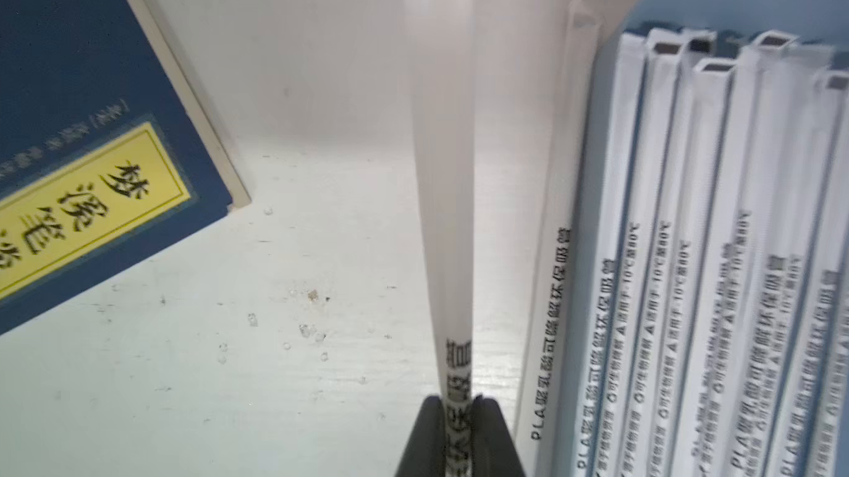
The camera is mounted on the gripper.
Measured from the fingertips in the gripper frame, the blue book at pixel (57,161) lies 15.5 centimetres left, 2.5 centimetres up and 8.0 centimetres forward.
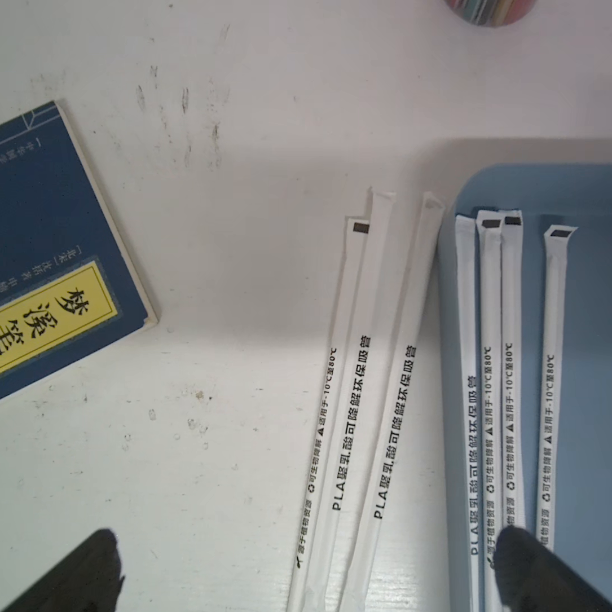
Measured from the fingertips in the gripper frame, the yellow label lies 15.5 centimetres left, 0.0 centimetres up and 11.5 centimetres forward.
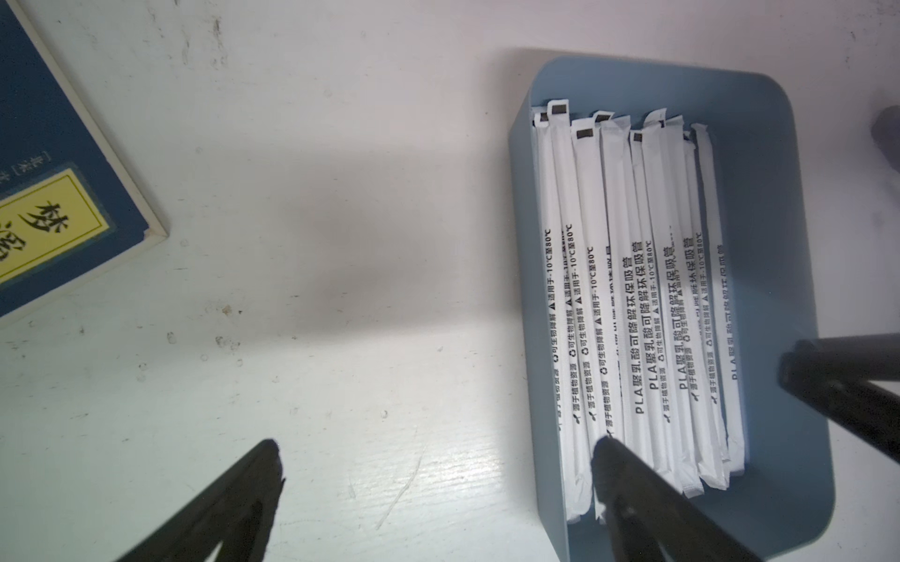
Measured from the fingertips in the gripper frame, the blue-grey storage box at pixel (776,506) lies 21.8 centimetres right, 13.2 centimetres down and 5.8 centimetres forward.
